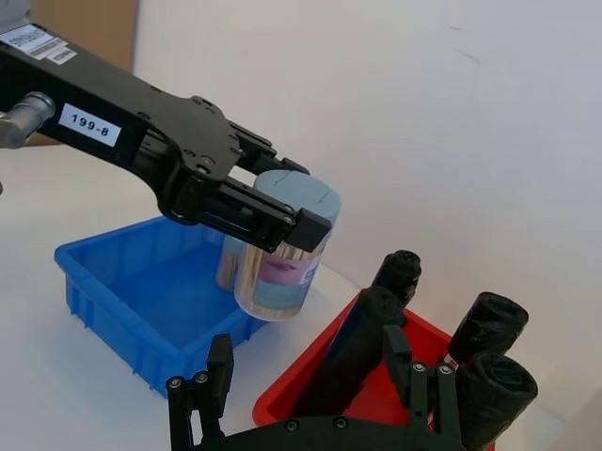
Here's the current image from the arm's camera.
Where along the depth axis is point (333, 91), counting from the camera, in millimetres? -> 531 millimetres or so.
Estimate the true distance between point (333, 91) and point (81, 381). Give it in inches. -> roughly 18.1 inches
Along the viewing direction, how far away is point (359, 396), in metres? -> The depth is 0.408 metres.
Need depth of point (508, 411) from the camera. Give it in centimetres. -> Its depth is about 24.6 centimetres.
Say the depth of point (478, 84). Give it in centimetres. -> It's roughly 43.3 centimetres from the lens.
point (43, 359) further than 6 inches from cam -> Yep.
